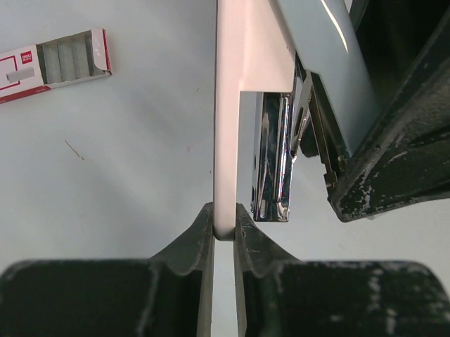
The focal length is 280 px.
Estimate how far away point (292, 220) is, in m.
0.231
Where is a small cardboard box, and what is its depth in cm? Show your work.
Location: (33, 69)
Endpoints: (46, 42), (57, 87)
Size in pixels = √((57 - 46)² + (87 - 42)²) = 46 px
Actual size ≈ 4.1 cm
Distance from the camera = focal length · actual size / size in pixels = 280 · 4.1 / 46 = 25.0 cm
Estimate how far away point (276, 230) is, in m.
0.232
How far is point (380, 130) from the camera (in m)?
0.086
